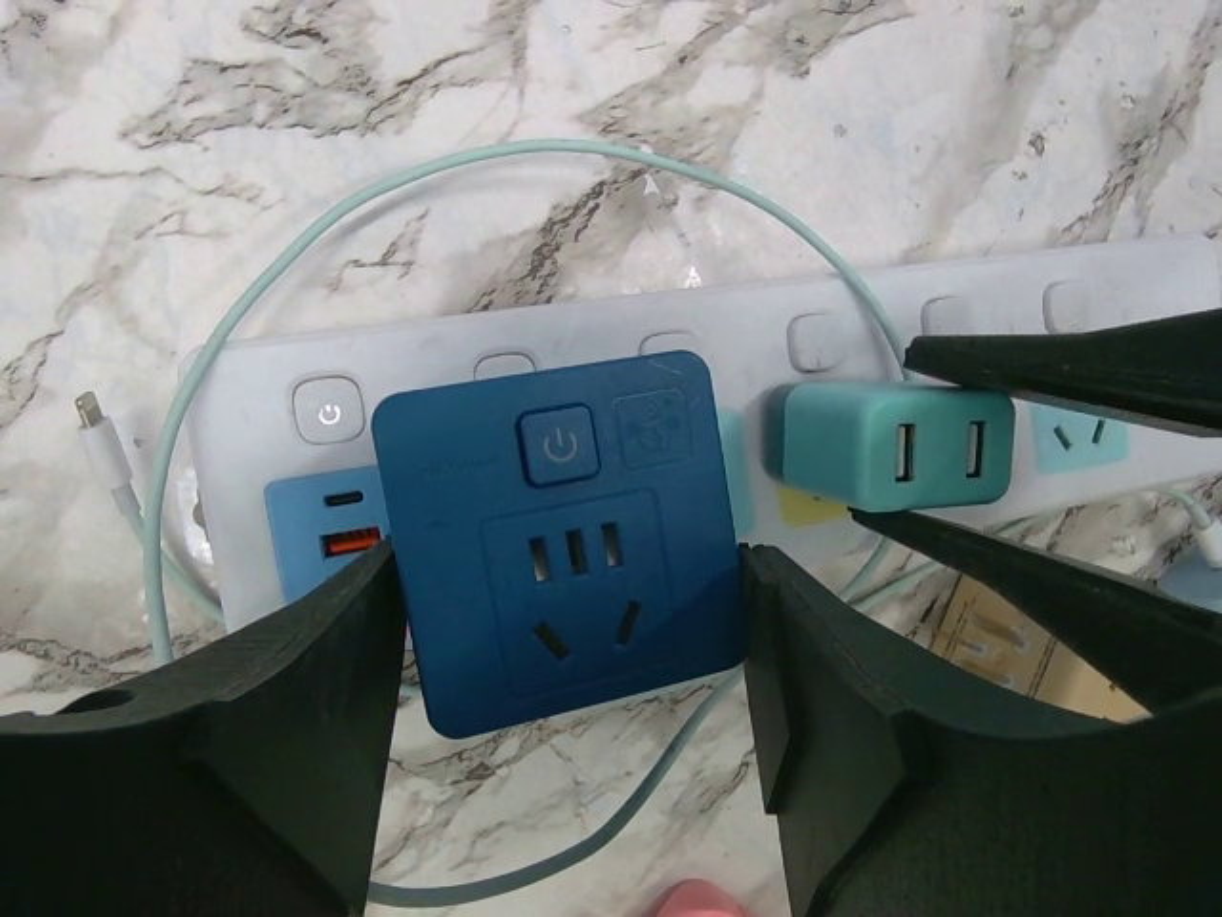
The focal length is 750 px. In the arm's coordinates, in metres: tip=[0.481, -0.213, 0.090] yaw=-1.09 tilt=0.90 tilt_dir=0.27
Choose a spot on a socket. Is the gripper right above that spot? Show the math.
Socket: at (440, 344)
Going straight down, the gripper lands at: (583, 562)
Offset right in the picture ≈ -0.028 m
Offset up in the picture ≈ 0.048 m
Picture right, in the arm's axes = (cos(yaw), sin(yaw)) = (cos(-1.09), sin(-1.09)) = (0.462, -0.887)
Picture up, in the arm's axes = (-sin(yaw), cos(yaw)) = (0.887, 0.462)
Move = offset right × picture right + offset up × picture up = -0.028 × (0.462, -0.887) + 0.048 × (0.887, 0.462) = (0.030, 0.047) m
Goal = tip + move = (0.481, -0.213) + (0.030, 0.047) = (0.511, -0.166) m
Length of the move = √(0.030² + 0.047²) = 0.056 m
Lined up (within 0.02 m)? 0.056 ≥ 0.02, so no
